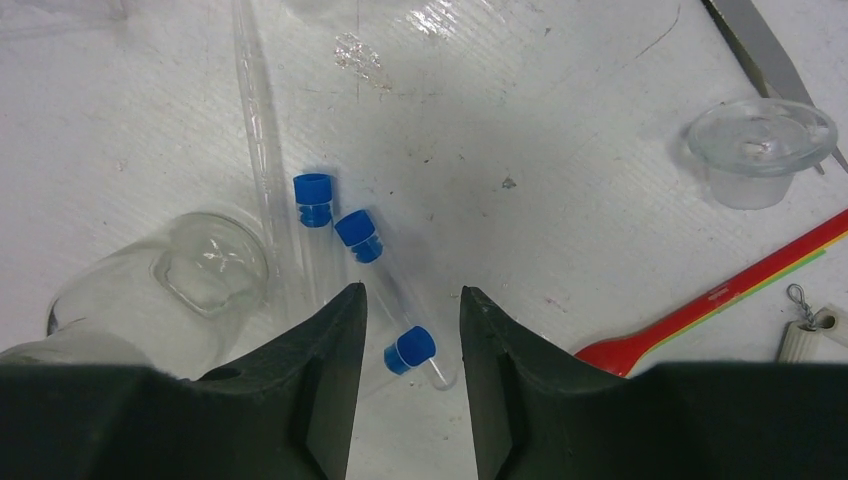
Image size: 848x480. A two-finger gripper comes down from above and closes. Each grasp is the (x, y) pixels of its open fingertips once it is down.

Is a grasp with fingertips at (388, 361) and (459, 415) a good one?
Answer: No

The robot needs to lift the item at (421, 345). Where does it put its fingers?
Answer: [[382, 283], [426, 375]]

